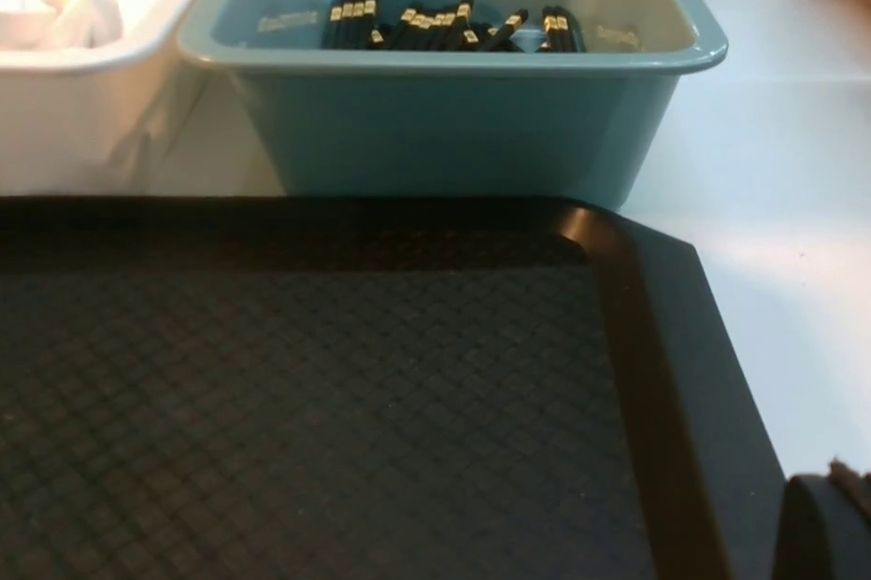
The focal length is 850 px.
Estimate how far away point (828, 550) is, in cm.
9.2
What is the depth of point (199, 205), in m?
0.387
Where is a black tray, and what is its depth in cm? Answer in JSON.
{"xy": [306, 417], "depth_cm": 30.0}
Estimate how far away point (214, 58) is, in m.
0.329
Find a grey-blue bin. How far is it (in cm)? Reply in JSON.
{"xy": [381, 123], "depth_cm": 35.9}
